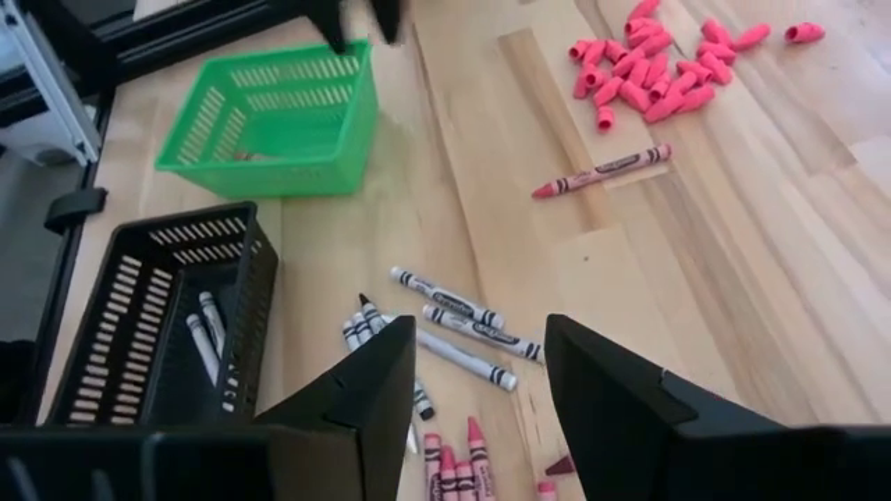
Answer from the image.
200 mm forward along the gripper axis — would that still leave it short of the green tray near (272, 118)? Answer: Yes.
Where does the green tray sit laterally compared with the fingertips? Answer: 163 mm to the left.
